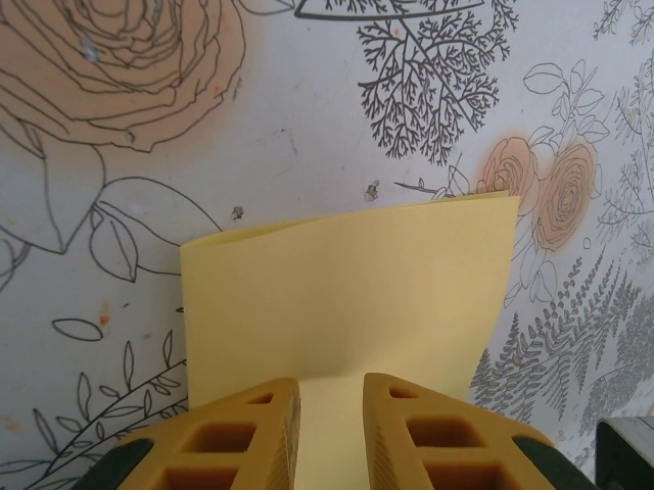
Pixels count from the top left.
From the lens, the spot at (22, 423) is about 6.2 cm away.
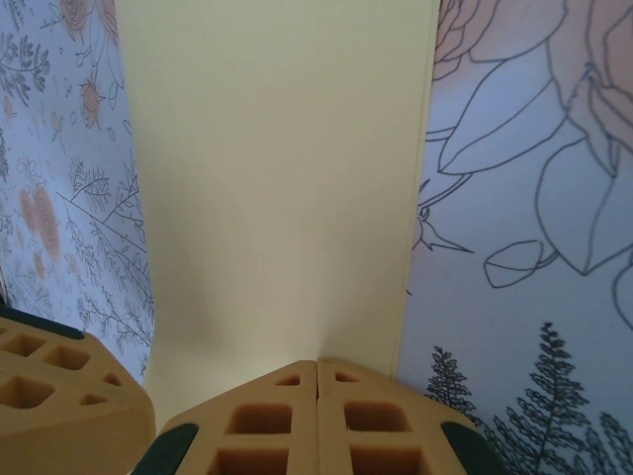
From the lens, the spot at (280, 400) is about 7.2 cm away.
